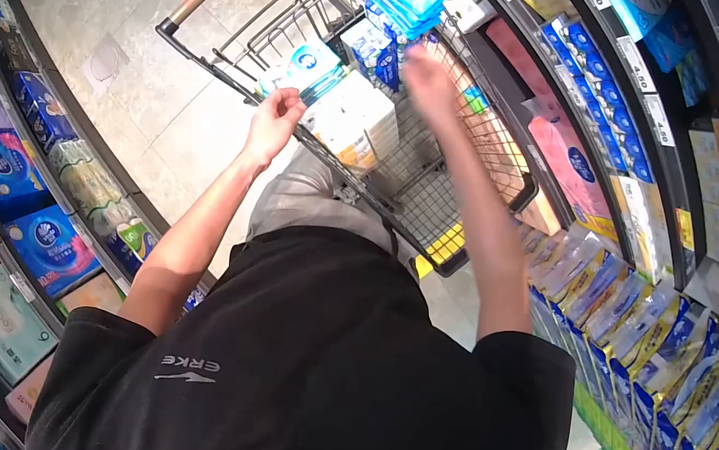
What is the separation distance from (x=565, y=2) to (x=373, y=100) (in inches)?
16.70

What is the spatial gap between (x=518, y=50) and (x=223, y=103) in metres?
1.14

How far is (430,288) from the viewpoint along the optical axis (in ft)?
5.01

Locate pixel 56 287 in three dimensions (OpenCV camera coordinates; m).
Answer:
(-0.834, 0.191, 0.647)

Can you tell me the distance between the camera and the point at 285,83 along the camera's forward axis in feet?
1.92

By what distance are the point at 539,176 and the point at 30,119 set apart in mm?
1991

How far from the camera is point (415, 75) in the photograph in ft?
1.50

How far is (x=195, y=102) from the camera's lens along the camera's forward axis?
1.26m

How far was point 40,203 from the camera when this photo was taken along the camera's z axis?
2.465 ft

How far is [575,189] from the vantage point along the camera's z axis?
2.769ft

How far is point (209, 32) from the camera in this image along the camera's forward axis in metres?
1.17

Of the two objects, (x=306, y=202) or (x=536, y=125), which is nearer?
(x=306, y=202)

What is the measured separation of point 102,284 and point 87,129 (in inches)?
35.59

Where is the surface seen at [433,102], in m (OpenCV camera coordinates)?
(0.105, -0.165, 0.433)

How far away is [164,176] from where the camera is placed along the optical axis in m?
1.32

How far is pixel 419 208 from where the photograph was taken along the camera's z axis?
38.10 inches

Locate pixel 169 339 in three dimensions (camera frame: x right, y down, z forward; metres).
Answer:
(-0.144, 0.091, 0.221)

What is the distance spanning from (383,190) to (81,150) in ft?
4.25

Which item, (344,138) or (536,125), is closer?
(344,138)

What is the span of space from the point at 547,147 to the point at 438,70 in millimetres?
576
